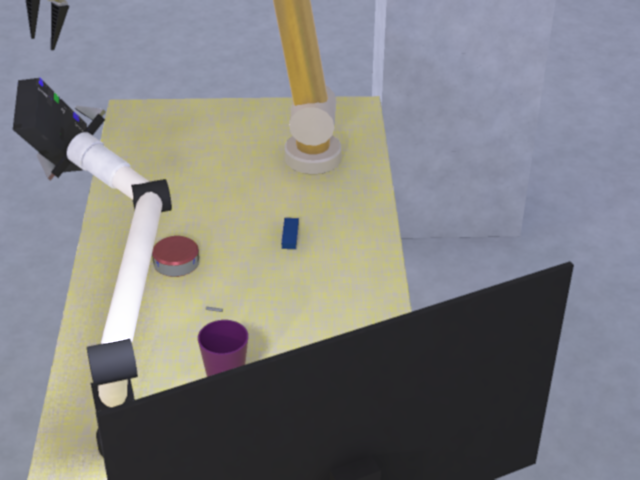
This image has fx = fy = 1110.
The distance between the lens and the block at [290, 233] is 2.1 meters.
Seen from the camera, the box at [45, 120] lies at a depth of 1.8 meters.
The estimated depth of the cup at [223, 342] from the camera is 1.8 meters.
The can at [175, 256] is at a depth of 2.0 meters.
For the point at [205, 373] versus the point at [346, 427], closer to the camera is the point at [346, 427].
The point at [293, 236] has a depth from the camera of 2.1 meters.
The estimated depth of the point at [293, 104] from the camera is 2.2 meters.
